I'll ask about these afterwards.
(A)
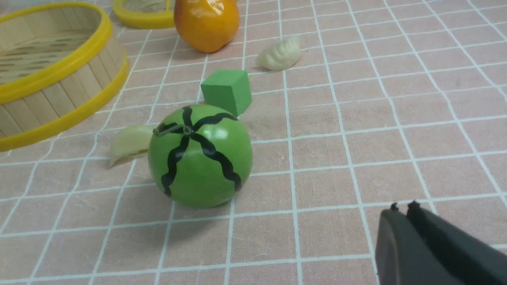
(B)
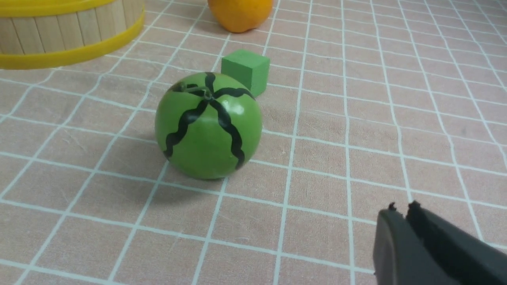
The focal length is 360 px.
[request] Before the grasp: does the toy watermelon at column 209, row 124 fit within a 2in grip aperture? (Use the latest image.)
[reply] no
